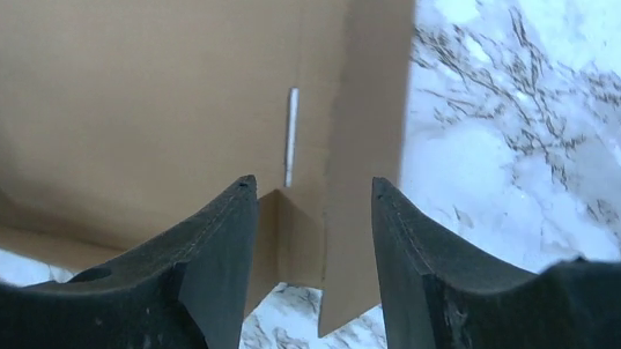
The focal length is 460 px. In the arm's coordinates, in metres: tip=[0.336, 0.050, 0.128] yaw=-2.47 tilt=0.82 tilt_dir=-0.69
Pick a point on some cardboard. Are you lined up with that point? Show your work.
Cardboard: pixel (143, 26)
Spot straight below the gripper: (365, 147)
Error right in the image ≈ -0.139 m
Error up in the image ≈ 0.075 m
Image right, in the arm's axes = (cos(yaw), sin(yaw)) = (cos(-2.47), sin(-2.47)) = (-0.783, -0.622)
Image up, in the arm's axes = (-sin(yaw), cos(yaw)) = (0.622, -0.783)
Move = error right × image right + error up × image up = -0.139 × (-0.783, -0.622) + 0.075 × (0.622, -0.783) = (0.155, 0.028) m
Target = tip + move = (0.336, 0.050) + (0.155, 0.028) = (0.491, 0.078) m
Distance to move = √(0.155² + 0.028²) = 0.158 m
Lined up (within 0.02 m)? 0.158 ≥ 0.02, so no
